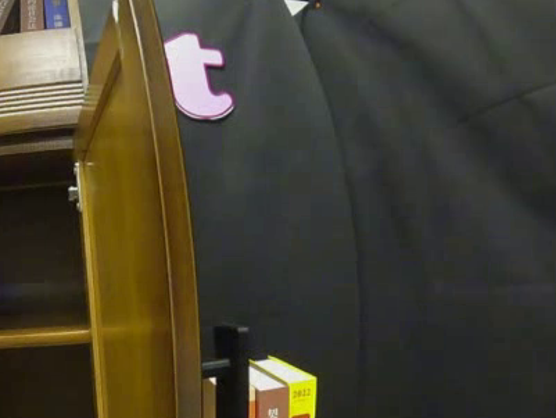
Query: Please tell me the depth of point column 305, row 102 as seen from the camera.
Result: It's roughly 1197 millimeters from the lens.
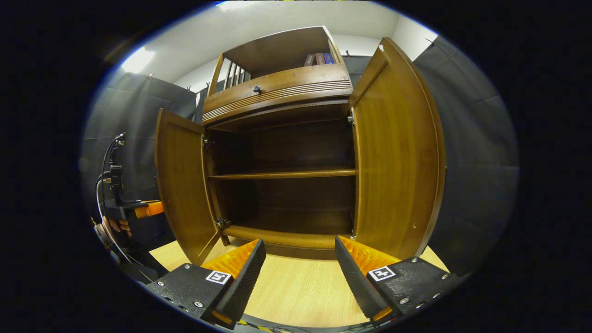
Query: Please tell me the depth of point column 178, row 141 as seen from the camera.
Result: It's roughly 357 millimeters from the lens.
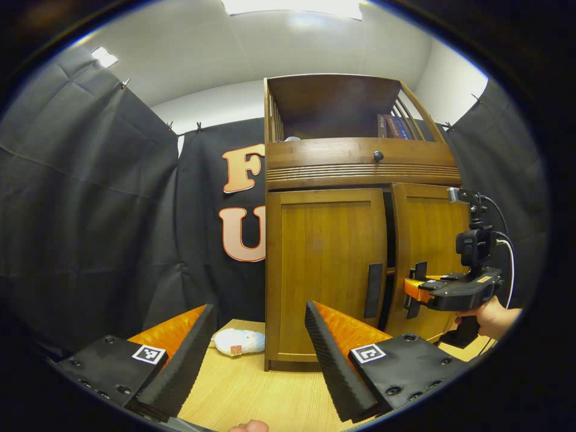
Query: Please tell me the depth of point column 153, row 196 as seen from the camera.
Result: It's roughly 828 millimeters from the lens.
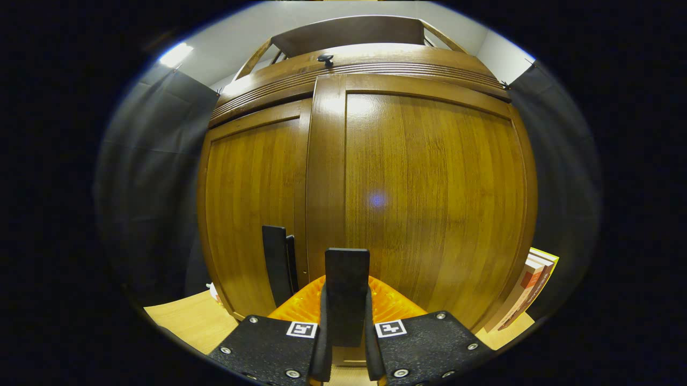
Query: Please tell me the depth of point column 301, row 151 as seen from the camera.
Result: It's roughly 164 millimeters from the lens.
